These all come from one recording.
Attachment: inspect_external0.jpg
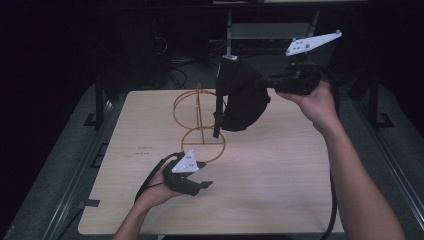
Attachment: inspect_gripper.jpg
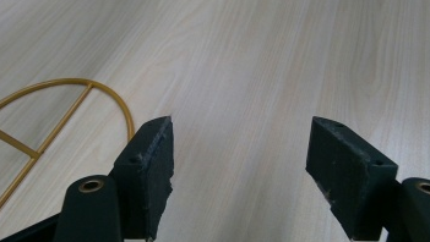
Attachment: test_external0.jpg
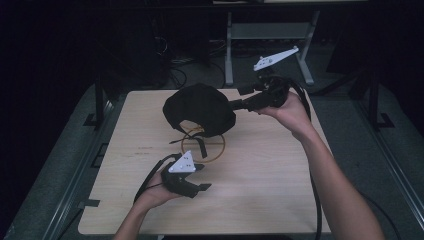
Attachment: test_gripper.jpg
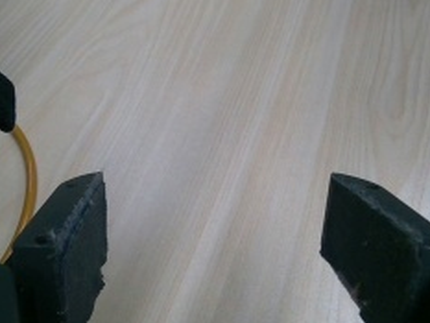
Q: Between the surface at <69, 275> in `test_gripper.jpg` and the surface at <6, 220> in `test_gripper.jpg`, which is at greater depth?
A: surface at <6, 220> in `test_gripper.jpg`
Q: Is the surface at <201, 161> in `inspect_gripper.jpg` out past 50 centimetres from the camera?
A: No.
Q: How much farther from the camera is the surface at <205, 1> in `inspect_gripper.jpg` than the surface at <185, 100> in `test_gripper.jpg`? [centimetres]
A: 6.2
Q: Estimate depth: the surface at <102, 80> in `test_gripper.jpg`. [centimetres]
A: 23.9
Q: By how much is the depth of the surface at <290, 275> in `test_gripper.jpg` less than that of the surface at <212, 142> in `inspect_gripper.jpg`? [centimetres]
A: 2.7
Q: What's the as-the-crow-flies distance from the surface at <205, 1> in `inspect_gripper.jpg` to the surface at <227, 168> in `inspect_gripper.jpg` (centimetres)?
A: 19.6
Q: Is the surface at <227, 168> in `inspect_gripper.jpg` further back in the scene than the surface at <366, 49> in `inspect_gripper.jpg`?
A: No.
